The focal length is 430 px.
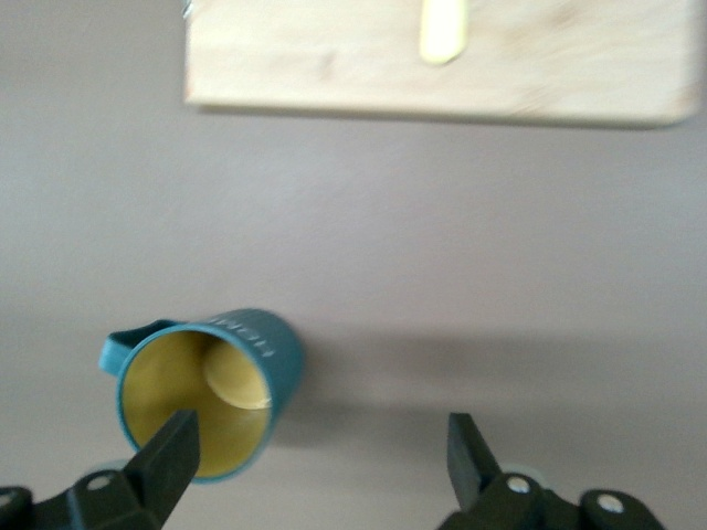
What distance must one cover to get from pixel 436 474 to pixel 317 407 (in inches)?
3.78

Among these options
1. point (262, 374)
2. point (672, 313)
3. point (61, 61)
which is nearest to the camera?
point (262, 374)

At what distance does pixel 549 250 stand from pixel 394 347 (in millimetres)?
125

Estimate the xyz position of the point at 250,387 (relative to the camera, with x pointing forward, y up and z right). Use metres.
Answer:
(0.304, -0.086, -0.076)

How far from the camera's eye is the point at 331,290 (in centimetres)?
30.3

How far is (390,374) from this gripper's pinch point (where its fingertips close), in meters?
0.142

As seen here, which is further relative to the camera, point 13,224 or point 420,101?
point 13,224

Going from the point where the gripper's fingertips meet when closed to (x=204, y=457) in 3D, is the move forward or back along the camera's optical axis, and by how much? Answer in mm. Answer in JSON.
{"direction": "forward", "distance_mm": 73}

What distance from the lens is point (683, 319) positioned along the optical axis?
285mm

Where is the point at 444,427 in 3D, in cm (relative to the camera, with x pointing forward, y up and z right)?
(29.8, -11.3, 6.2)

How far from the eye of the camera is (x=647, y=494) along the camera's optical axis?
289 mm

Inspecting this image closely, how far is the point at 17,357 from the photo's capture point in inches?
12.67

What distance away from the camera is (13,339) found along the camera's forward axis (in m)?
0.322

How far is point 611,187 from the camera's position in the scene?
0.942 feet

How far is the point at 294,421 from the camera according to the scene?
1.006 feet

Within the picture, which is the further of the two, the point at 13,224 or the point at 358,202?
the point at 13,224

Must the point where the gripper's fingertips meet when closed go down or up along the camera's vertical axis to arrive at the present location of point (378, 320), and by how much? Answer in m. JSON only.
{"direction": "up", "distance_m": 0.022}

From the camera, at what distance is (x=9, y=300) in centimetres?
32.2

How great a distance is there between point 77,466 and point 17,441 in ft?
0.167

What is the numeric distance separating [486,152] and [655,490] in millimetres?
258

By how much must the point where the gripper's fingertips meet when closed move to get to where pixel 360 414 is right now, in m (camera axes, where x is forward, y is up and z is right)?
(0.139, -0.045, 0.014)

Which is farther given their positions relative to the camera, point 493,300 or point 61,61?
point 61,61

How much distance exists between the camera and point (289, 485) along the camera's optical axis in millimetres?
307

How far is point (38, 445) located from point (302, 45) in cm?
35.3

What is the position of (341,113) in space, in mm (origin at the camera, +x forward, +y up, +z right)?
(301, 108, -10)

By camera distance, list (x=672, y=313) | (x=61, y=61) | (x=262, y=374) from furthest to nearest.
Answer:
(x=61, y=61)
(x=672, y=313)
(x=262, y=374)

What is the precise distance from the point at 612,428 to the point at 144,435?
29.8 centimetres
